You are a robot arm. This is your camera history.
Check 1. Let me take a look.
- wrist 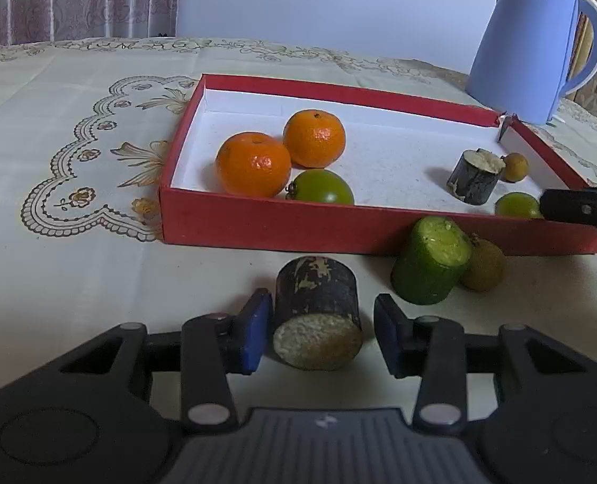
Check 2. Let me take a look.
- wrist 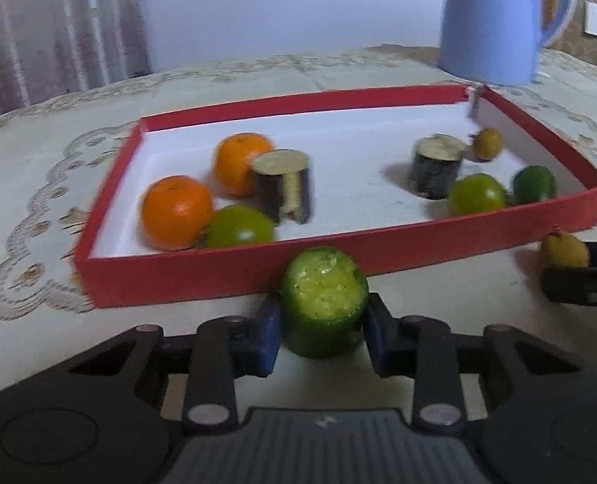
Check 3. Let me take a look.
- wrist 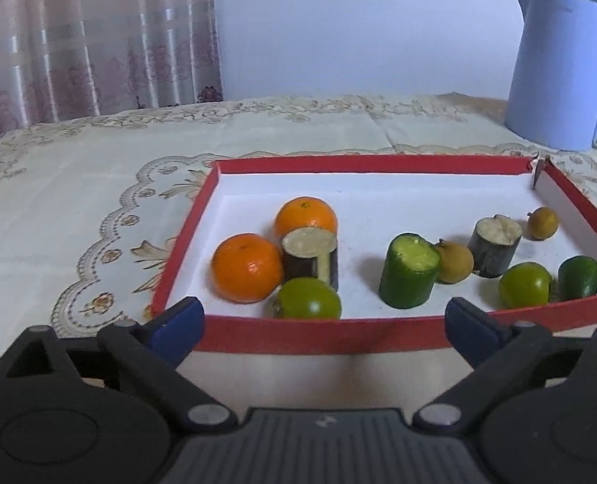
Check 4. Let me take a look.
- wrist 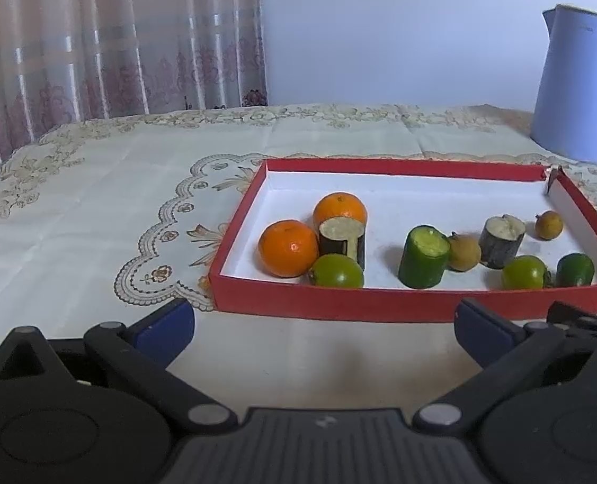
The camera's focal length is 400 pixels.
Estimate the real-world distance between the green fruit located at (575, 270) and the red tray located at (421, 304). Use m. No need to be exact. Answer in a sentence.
Going straight from the green fruit located at (575, 270) to the red tray located at (421, 304) covers 0.13 m.
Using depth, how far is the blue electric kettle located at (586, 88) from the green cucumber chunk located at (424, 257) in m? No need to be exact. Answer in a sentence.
From the blue electric kettle located at (586, 88) to the green cucumber chunk located at (424, 257) it is 0.42 m.
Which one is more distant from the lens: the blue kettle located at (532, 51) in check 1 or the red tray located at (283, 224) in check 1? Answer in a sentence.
In terms of distance to the camera, between the blue kettle located at (532, 51) in check 1 and the red tray located at (283, 224) in check 1 the larger belongs to the blue kettle.
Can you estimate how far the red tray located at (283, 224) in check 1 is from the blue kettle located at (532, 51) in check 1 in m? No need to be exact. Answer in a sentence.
The distance separating the blue kettle located at (532, 51) in check 1 and the red tray located at (283, 224) in check 1 is roughly 0.50 m.
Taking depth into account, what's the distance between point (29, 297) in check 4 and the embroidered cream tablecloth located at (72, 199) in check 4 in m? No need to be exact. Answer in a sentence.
In the real scene, point (29, 297) in check 4 and the embroidered cream tablecloth located at (72, 199) in check 4 are separated by 0.18 m, point to point.
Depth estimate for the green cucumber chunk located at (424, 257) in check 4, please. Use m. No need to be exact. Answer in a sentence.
The range from the camera to the green cucumber chunk located at (424, 257) in check 4 is 0.26 m.
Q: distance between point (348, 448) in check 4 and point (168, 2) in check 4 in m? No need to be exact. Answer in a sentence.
The straight-line distance between point (348, 448) in check 4 and point (168, 2) in check 4 is 1.16 m.
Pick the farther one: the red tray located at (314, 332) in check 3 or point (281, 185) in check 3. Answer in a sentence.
Checking the red tray located at (314, 332) in check 3 against point (281, 185) in check 3, the farther from the camera turns out to be point (281, 185) in check 3.
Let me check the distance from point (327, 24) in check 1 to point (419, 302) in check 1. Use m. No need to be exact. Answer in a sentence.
Measured point to point, point (327, 24) in check 1 and point (419, 302) in check 1 are 1.10 m apart.
